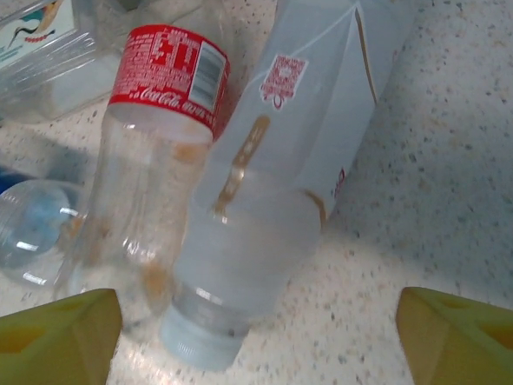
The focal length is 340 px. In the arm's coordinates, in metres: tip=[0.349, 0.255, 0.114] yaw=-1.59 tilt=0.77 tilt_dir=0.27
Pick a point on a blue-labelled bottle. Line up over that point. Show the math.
Blue-labelled bottle: at (13, 220)
Spot straight below the gripper: (305, 290)
Gap right in the image ~ -0.150 m
Gap up in the image ~ 0.037 m
Image right, in the arm's axes = (cos(yaw), sin(yaw)) = (cos(-1.59), sin(-1.59)) = (-0.019, -1.000)
Image up, in the arm's axes = (-sin(yaw), cos(yaw)) = (1.000, -0.019)
Move = gap right * image right + gap up * image up = -0.150 * (-0.019, -1.000) + 0.037 * (1.000, -0.019) = (0.040, 0.149) m
Goal = tip + move = (0.349, 0.255) + (0.040, 0.149) = (0.389, 0.404) m
Length of the move = sqrt(0.040**2 + 0.149**2) = 0.154 m
Lined up before the move (within 0.02 m)? 0.154 >= 0.02, so no
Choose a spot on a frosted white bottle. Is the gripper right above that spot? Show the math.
Frosted white bottle: at (272, 175)
Spot straight below the gripper: (305, 290)
Gap right in the image ~ -0.002 m
Gap up in the image ~ 0.047 m
Image right, in the arm's axes = (cos(yaw), sin(yaw)) = (cos(-1.59), sin(-1.59)) = (-0.019, -1.000)
Image up, in the arm's axes = (-sin(yaw), cos(yaw)) = (1.000, -0.019)
Move = gap right * image right + gap up * image up = -0.002 * (-0.019, -1.000) + 0.047 * (1.000, -0.019) = (0.047, 0.001) m
Goal = tip + move = (0.349, 0.255) + (0.047, 0.001) = (0.396, 0.256) m
Length of the move = sqrt(0.047**2 + 0.001**2) = 0.047 m
Lined up (within 0.02 m)? 0.047 >= 0.02, so no
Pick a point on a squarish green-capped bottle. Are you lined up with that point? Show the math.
Squarish green-capped bottle: at (34, 46)
Spot straight below the gripper: (305, 290)
Gap right in the image ~ -0.149 m
Gap up in the image ~ 0.142 m
Image right, in the arm's axes = (cos(yaw), sin(yaw)) = (cos(-1.59), sin(-1.59)) = (-0.019, -1.000)
Image up, in the arm's axes = (-sin(yaw), cos(yaw)) = (1.000, -0.019)
Move = gap right * image right + gap up * image up = -0.149 * (-0.019, -1.000) + 0.142 * (1.000, -0.019) = (0.145, 0.146) m
Goal = tip + move = (0.349, 0.255) + (0.145, 0.146) = (0.494, 0.401) m
Length of the move = sqrt(0.145**2 + 0.146**2) = 0.206 m
Lined up (within 0.02 m)? 0.206 >= 0.02, so no
